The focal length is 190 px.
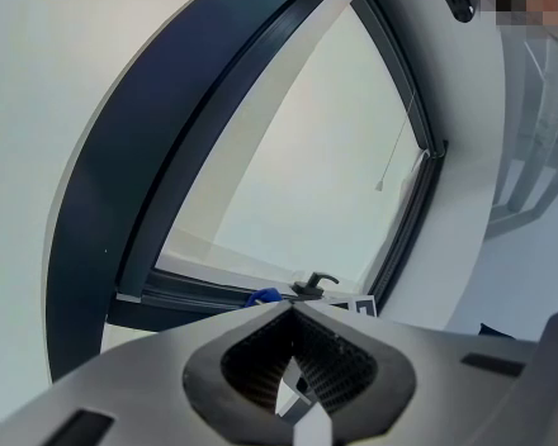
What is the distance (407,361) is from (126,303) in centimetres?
29.6

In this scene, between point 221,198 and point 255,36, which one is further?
point 221,198

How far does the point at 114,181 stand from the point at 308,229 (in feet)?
1.302

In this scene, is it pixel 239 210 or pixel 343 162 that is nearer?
pixel 239 210

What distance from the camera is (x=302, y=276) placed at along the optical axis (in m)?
0.513

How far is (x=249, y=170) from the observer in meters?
0.334

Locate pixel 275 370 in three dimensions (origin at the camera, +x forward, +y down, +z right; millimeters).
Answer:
(91, 80, -3)

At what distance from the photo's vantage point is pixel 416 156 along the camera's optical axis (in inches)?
27.81

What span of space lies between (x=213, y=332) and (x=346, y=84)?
533 millimetres

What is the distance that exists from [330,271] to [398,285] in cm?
38.2

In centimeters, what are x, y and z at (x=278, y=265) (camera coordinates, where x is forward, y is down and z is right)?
(45.0, 10.1, -0.2)

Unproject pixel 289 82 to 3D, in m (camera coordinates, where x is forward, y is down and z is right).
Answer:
(0.312, -0.269, 0.018)

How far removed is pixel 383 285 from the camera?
703mm

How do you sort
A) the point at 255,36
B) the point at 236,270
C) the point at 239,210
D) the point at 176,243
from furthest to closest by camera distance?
the point at 236,270 > the point at 239,210 > the point at 176,243 > the point at 255,36

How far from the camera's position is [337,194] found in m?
0.486

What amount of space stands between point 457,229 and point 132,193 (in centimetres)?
96.8

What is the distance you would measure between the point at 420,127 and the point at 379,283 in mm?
648

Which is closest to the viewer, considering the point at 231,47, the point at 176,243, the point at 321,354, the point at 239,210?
the point at 321,354

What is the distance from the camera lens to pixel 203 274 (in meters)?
0.314

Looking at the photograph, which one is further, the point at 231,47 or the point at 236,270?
the point at 236,270

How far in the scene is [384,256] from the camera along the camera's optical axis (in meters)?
0.729

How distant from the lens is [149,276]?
0.239 meters

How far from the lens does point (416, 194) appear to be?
71.3cm
